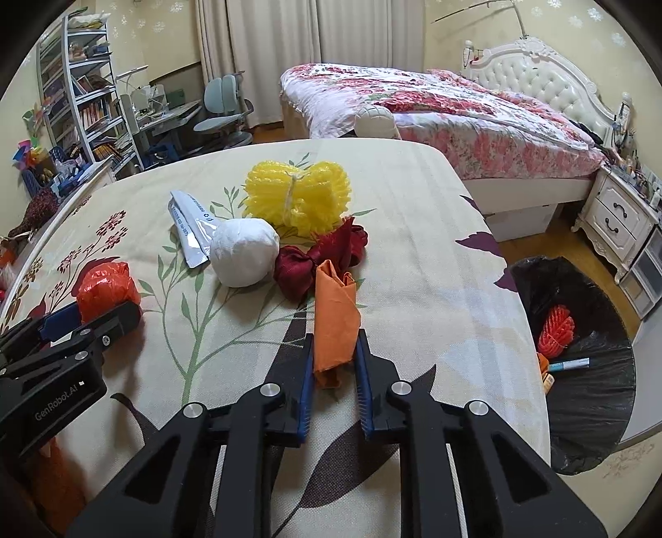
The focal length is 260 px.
| required jaw opening for the orange paper at [336, 313] | 20mm |
| the orange paper at [336, 313] depth estimate | 110mm |
| point-to-point distance the white paper ball at [244, 245]–the orange paper at [336, 313] | 58mm |
| approx. length of the orange paper at [336, 313] | 51mm |
| the white paper ball at [244, 245] z distance from camera | 124mm |
